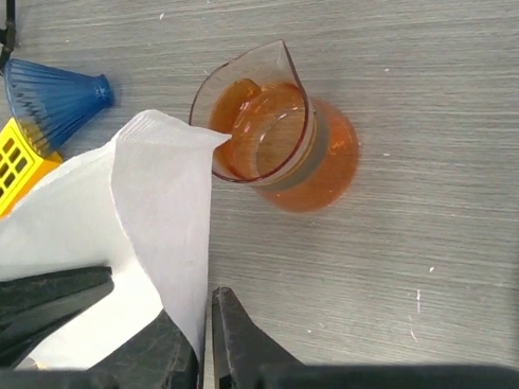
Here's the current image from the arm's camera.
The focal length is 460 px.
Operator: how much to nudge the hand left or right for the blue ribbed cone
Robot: left by 13.9 centimetres
